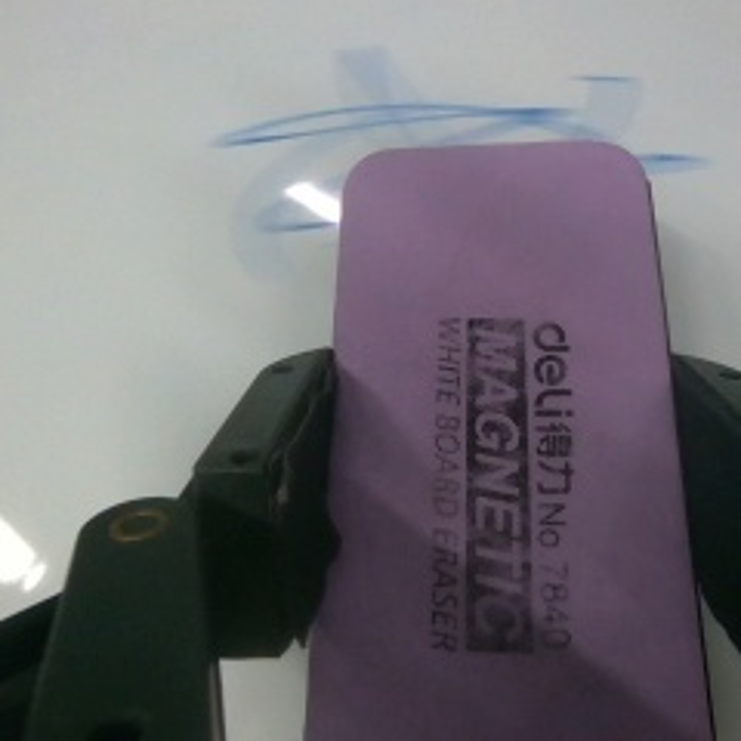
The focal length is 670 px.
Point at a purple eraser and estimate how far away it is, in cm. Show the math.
Location: (507, 628)
Edge pixels: (334, 441), (674, 441)
Span in the image = 674 - 334 = 340 px
Real span ≈ 4.3 cm
Distance = focal length · real span / span in the image = 670 · 4.3 / 340 = 8.5 cm
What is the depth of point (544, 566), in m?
0.08
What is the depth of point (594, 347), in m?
0.09
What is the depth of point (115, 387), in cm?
13.4
